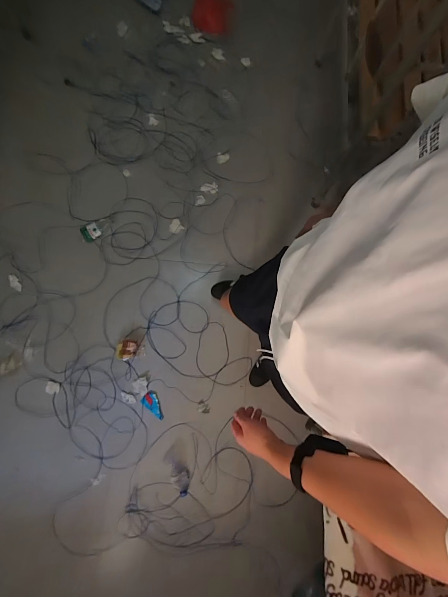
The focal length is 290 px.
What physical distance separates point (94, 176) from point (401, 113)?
1671 mm

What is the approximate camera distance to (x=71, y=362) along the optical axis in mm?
1498

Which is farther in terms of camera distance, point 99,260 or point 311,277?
point 99,260

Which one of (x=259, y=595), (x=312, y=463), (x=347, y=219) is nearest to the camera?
(x=347, y=219)

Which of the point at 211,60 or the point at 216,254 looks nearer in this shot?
the point at 216,254

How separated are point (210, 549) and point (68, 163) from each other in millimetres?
2232

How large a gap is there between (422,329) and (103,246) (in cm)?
170.6

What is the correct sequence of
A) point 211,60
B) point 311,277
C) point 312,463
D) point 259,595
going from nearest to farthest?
point 311,277 < point 312,463 < point 259,595 < point 211,60

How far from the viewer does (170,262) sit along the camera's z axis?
64.50 inches

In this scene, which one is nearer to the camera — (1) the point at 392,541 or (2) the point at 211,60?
(1) the point at 392,541

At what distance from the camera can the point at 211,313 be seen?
1.546 m

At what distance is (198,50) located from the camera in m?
2.096

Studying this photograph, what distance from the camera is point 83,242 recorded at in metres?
1.707

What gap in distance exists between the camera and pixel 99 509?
53.94 inches

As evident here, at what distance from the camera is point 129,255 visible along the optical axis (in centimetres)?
166.0

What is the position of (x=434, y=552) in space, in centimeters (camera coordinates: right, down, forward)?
(20.6, 24.9, 28.7)

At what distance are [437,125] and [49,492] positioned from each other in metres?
1.830

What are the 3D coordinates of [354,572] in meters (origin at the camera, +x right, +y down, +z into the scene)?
(0.412, 0.868, 0.928)

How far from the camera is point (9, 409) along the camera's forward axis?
1459 mm

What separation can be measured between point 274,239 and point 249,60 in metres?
1.308

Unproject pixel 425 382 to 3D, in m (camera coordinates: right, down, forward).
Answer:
(0.139, 0.058, 0.202)

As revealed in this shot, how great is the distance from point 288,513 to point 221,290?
1119 millimetres

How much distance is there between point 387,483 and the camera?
34.5 cm
